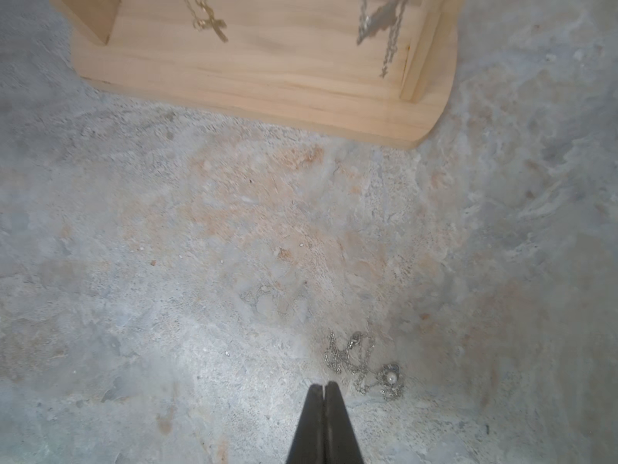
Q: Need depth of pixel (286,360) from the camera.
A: 16.1 cm.
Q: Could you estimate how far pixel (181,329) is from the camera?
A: 17.2 cm.
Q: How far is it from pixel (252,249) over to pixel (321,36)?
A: 13.6 cm.
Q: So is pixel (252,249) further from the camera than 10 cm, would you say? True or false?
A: True.
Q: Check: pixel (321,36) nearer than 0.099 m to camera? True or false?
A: False.
